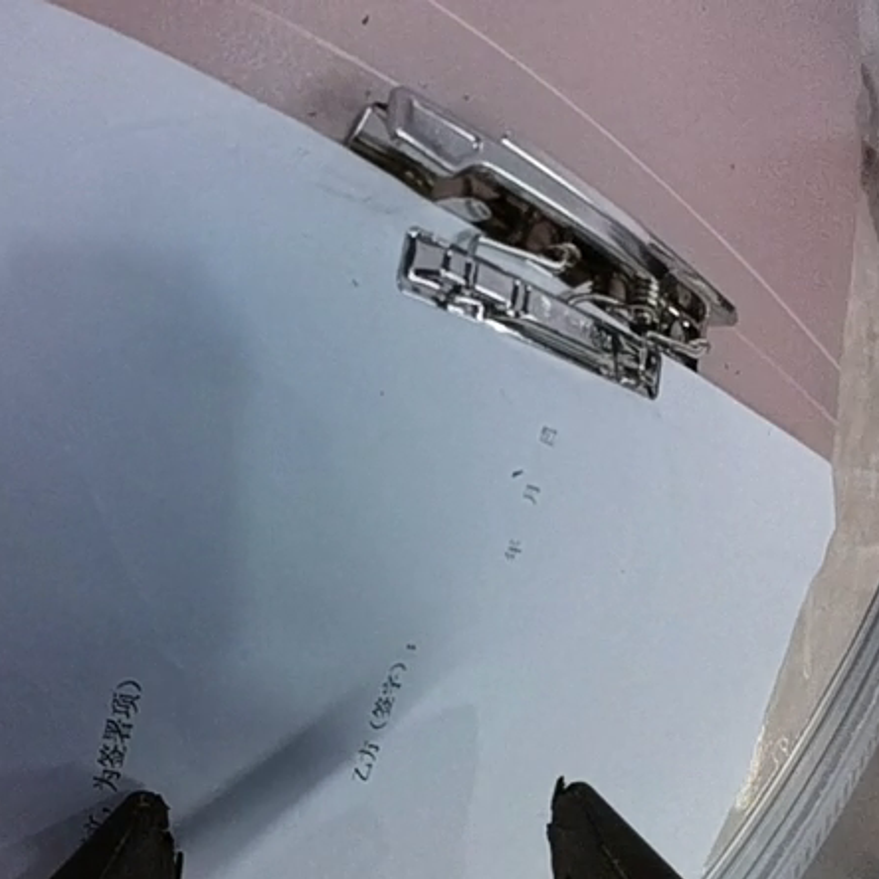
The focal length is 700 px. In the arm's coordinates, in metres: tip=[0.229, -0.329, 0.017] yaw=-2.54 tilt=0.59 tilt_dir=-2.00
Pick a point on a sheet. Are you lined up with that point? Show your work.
Sheet: pixel (115, 493)
Going straight down, the gripper lands at: (310, 775)
Error right in the image ≈ -0.027 m
Error up in the image ≈ 0.050 m
Image right, in the arm's axes = (cos(yaw), sin(yaw)) = (cos(-2.54), sin(-2.54)) = (-0.824, -0.566)
Image up, in the arm's axes = (-sin(yaw), cos(yaw)) = (0.566, -0.824)
Move = error right × image right + error up × image up = -0.027 × (-0.824, -0.566) + 0.050 × (0.566, -0.824) = (0.051, -0.026) m
New position = tip + move = (0.229, -0.329) + (0.051, -0.026) = (0.280, -0.355) m
Length of the move = √(0.051² + (-0.026)²) = 0.057 m
Lined up (within 0.02 m)? 0.057 ≥ 0.02, so no
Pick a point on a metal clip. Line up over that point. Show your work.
Metal clip: pixel (537, 212)
Going straight down, the gripper lands at: (310, 775)
Error right in the image ≈ 0.041 m
Error up in the image ≈ 0.090 m
Image right, in the arm's axes = (cos(yaw), sin(yaw)) = (cos(-2.54), sin(-2.54)) = (-0.824, -0.566)
Image up, in the arm's axes = (-sin(yaw), cos(yaw)) = (0.566, -0.824)
Move = error right × image right + error up × image up = 0.041 × (-0.824, -0.566) + 0.090 × (0.566, -0.824) = (0.017, -0.097) m
New position = tip + move = (0.229, -0.329) + (0.017, -0.097) = (0.246, -0.426) m
Length of the move = √(0.017² + (-0.097)²) = 0.098 m
Lined up before the move (within 0.02 m)? 0.098 ≥ 0.02, so no
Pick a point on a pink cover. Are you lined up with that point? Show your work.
Pink cover: pixel (709, 113)
Going straight down, the gripper lands at: (310, 775)
Error right in the image ≈ 0.115 m
Error up in the image ≈ 0.129 m
Image right, in the arm's axes = (cos(yaw), sin(yaw)) = (cos(-2.54), sin(-2.54)) = (-0.824, -0.566)
Image up, in the arm's axes = (-sin(yaw), cos(yaw)) = (0.566, -0.824)
Move = error right × image right + error up × image up = 0.115 × (-0.824, -0.566) + 0.129 × (0.566, -0.824) = (-0.022, -0.171) m
New position = tip + move = (0.229, -0.329) + (-0.022, -0.171) = (0.207, -0.500) m
Length of the move = √((-0.022)² + (-0.171)²) = 0.172 m
Lined up (within 0.02 m)? 0.172 ≥ 0.02, so no
